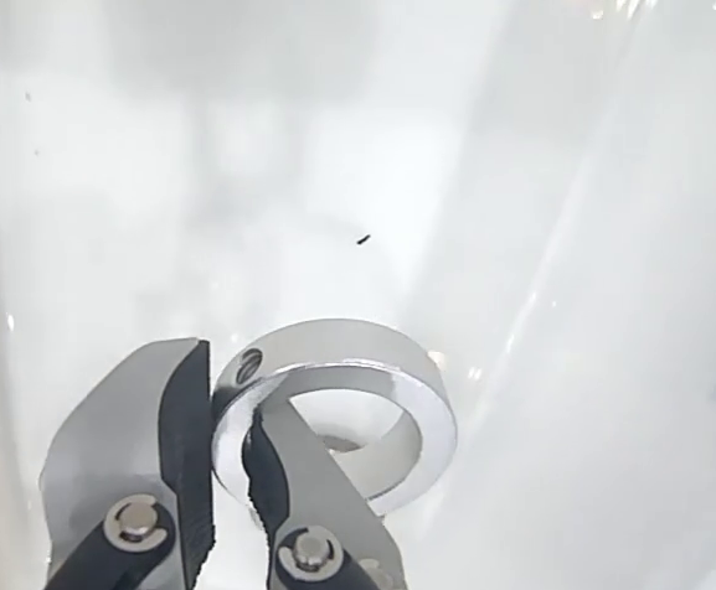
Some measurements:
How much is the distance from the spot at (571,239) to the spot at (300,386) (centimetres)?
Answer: Around 11.6 cm, point to point.
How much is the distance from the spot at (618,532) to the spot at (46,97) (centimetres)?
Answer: Around 27.7 cm, point to point.
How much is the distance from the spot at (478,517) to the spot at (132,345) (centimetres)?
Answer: Around 16.0 cm, point to point.
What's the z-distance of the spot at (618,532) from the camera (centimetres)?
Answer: About 26.9 cm.
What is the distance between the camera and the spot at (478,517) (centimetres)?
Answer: Maybe 25.3 cm.
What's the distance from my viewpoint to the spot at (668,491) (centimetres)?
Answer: About 26.1 cm from the camera.
